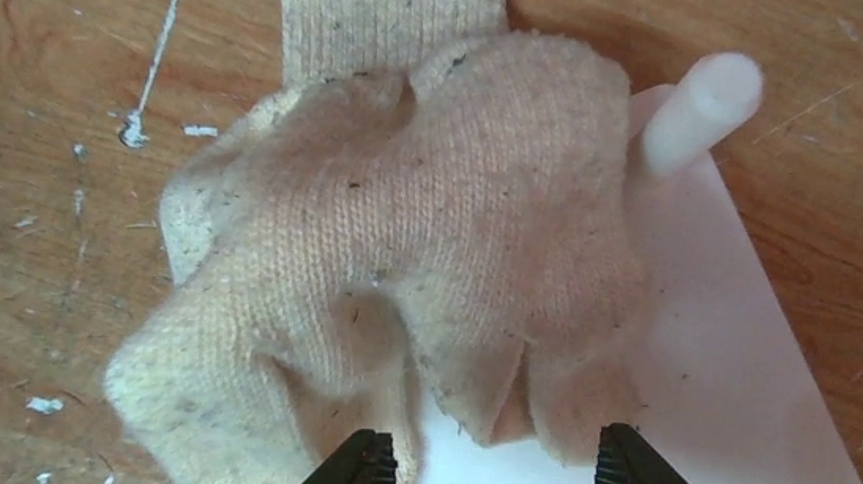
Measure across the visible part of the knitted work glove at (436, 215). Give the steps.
Physical size ≈ 10.5 cm
Endpoints: (164, 239), (620, 199)
Size in pixels = sqrt((620 - 164)^2 + (239 - 199)^2) = 458 px
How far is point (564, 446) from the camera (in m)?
0.142
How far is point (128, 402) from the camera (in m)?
0.098
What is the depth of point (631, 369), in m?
0.155
